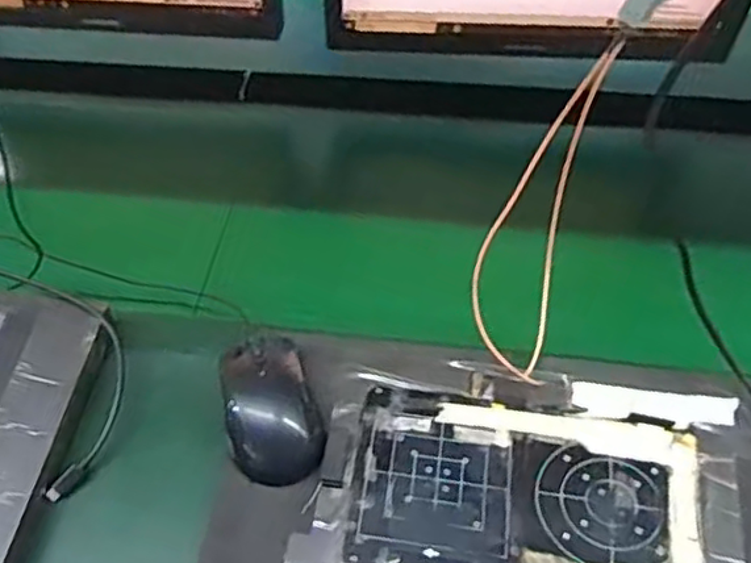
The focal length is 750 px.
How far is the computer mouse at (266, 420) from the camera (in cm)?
50.7
